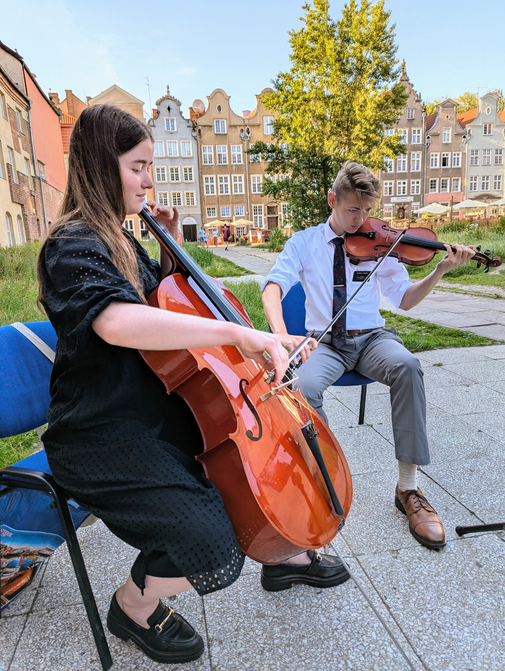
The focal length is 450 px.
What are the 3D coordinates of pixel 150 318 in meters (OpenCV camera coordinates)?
(-0.25, -0.04, 1.09)

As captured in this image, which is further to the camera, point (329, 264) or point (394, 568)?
point (329, 264)

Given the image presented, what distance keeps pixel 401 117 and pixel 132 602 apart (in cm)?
4309

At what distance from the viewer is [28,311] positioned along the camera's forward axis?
479 centimetres

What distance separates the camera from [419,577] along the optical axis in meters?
1.74

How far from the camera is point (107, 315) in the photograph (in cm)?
110

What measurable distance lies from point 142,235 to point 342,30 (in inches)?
935

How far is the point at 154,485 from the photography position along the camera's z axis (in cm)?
124

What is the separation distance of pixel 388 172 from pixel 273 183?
887 inches

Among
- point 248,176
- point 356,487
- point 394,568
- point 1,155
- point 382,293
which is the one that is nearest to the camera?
point 394,568

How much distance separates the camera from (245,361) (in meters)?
1.48

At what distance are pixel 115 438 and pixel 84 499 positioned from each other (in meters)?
0.23

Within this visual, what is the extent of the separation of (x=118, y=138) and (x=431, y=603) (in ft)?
6.07

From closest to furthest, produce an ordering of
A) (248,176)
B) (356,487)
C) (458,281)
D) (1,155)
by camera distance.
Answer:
(356,487)
(458,281)
(1,155)
(248,176)

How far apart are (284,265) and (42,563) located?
183 centimetres

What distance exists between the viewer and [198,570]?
1.20 metres

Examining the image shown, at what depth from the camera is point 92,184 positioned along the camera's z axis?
1301 millimetres

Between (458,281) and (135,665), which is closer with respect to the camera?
(135,665)

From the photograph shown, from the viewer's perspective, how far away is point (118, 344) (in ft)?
3.70

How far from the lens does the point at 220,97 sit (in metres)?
37.2

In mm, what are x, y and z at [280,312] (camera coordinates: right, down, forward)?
(145, -118, 2365)

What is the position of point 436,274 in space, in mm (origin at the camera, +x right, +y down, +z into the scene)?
(956, -314, 2350)

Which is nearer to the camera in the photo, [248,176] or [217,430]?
[217,430]
